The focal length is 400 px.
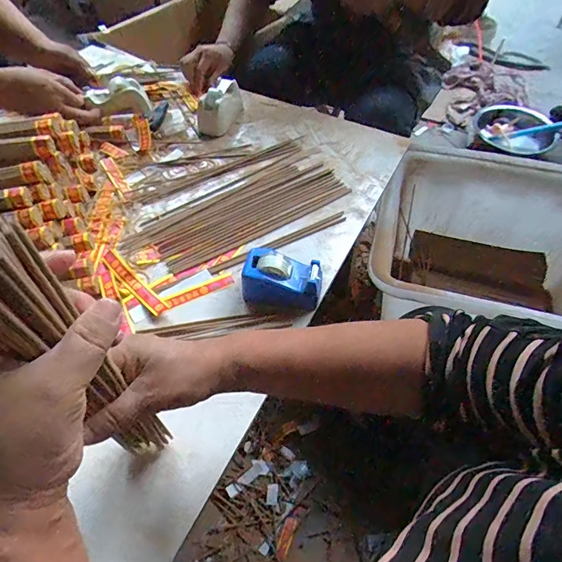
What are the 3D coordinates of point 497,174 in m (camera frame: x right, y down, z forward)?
(0.471, -0.232, 0.864)

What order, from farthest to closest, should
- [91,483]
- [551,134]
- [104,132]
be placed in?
1. [551,134]
2. [104,132]
3. [91,483]

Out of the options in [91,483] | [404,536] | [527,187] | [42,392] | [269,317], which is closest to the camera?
[42,392]

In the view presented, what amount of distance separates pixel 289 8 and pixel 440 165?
574 millimetres

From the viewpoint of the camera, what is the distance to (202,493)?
0.385m

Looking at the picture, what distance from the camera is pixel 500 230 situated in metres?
0.961

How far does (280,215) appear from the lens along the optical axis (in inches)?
24.41

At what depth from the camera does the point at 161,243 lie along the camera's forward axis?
0.574 m

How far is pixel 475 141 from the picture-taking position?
139.1 cm

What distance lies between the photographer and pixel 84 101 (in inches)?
28.04

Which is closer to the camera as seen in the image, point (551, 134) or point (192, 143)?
point (192, 143)

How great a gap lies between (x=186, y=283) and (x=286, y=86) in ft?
2.634

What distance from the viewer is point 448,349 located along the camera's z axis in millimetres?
305

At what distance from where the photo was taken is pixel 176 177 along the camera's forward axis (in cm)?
66.6

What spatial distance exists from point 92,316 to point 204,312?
0.301 meters

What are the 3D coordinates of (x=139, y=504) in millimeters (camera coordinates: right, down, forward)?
(-134, 213, 378)

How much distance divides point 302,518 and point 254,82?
1.091 metres

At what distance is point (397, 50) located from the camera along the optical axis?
0.813m

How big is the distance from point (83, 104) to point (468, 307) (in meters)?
0.753

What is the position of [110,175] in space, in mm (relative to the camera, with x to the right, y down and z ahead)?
(-283, -175, 658)

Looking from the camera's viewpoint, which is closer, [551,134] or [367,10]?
[367,10]

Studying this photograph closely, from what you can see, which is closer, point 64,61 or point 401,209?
point 64,61

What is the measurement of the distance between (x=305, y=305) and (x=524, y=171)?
0.687 metres
